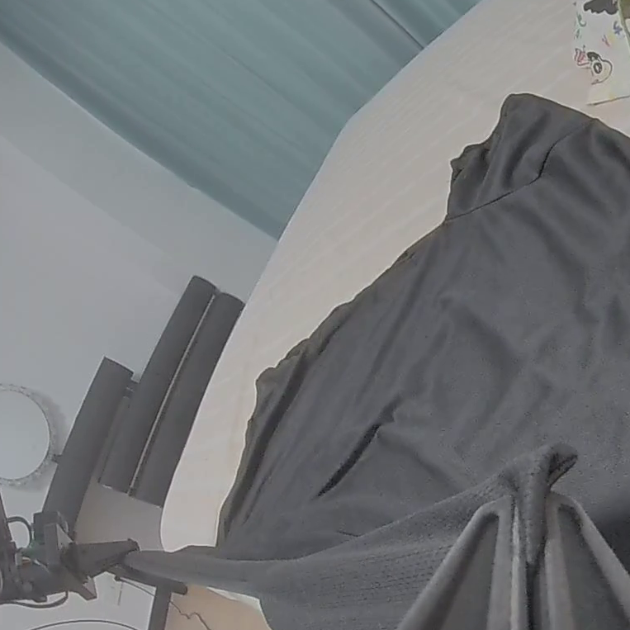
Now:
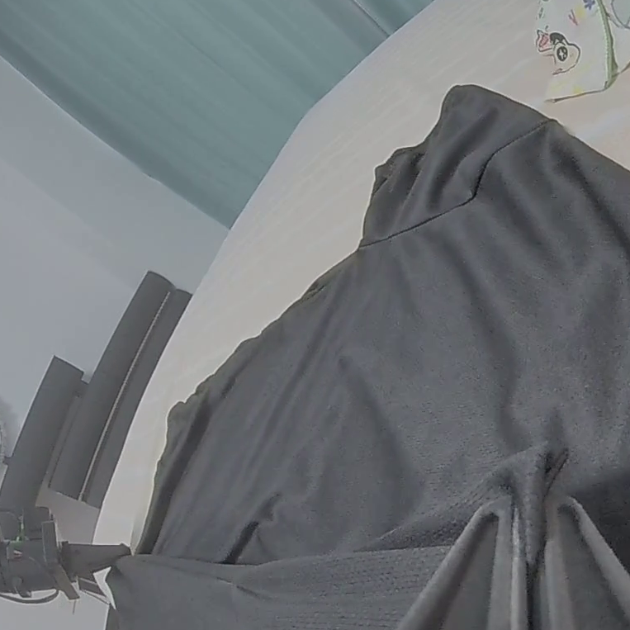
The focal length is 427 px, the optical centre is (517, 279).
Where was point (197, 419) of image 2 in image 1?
[293, 377]
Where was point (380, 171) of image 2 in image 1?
[455, 163]
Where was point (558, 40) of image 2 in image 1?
[594, 57]
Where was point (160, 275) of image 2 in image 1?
[205, 280]
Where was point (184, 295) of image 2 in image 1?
[231, 297]
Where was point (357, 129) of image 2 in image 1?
[413, 133]
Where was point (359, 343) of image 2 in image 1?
[456, 287]
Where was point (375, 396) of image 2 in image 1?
[477, 318]
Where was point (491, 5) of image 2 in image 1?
[527, 21]
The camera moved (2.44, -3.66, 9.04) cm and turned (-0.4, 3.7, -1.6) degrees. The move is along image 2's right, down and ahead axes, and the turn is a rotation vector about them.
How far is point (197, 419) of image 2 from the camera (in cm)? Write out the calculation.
Match in image 1: (293, 377)
Lens distortion: too large to triangulate
Estimated depth ≈ 34.6 cm
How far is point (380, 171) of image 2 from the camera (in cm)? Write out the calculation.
Match in image 1: (455, 163)
Lens distortion: too large to triangulate
Estimated depth ≈ 34.4 cm
